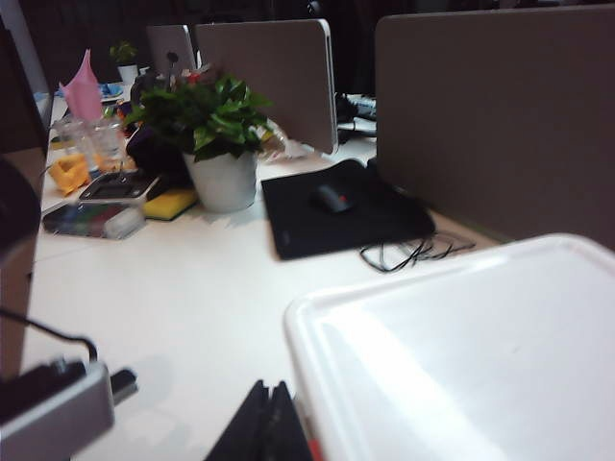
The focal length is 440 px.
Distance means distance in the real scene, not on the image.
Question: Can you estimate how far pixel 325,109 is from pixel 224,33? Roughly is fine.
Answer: I get 658 mm.

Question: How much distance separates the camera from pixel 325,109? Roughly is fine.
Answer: Approximately 1123 mm.

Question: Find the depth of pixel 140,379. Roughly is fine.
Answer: Depth: 522 mm.

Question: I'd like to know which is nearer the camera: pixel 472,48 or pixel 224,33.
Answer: Going with pixel 472,48.

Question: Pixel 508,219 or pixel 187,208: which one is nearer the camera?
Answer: Going with pixel 508,219.

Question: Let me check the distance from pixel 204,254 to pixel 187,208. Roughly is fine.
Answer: Around 236 mm.

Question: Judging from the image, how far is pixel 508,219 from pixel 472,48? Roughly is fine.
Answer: That's roughly 262 mm.

